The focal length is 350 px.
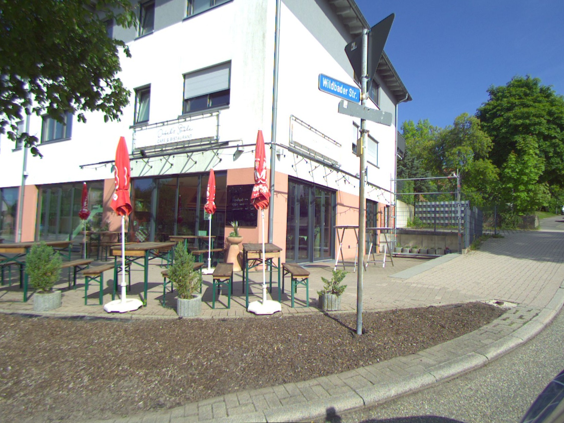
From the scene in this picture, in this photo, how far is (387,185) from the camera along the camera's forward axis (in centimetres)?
1833

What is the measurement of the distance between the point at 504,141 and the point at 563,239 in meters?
15.7

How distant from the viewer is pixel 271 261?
869 cm

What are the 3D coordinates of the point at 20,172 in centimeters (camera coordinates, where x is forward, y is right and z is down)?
(1542, -1155, -167)

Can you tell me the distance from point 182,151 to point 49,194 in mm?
8815

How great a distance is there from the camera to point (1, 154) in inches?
653

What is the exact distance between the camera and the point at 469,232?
37.7 ft

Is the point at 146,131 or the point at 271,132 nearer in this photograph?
the point at 271,132

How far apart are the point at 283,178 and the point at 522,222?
1759 centimetres

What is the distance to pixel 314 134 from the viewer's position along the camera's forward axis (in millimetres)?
10849

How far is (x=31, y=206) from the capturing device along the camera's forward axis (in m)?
14.6

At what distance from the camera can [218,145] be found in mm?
9356

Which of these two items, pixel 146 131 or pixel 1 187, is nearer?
pixel 146 131

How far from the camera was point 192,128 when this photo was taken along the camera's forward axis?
9811mm

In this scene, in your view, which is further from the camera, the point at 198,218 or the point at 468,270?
the point at 198,218

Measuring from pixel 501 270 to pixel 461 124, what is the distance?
19.6 meters

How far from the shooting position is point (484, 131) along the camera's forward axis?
80.3ft

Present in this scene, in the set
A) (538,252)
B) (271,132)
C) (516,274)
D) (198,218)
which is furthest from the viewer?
(538,252)

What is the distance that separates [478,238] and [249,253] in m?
11.2

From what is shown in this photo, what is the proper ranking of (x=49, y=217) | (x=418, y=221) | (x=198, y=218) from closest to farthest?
(x=198, y=218) → (x=49, y=217) → (x=418, y=221)

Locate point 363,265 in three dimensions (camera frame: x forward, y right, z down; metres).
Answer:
(10.43, 2.42, 1.55)

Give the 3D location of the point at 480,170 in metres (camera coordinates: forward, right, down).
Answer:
(24.78, 14.06, -2.81)

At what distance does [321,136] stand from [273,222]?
3.83m
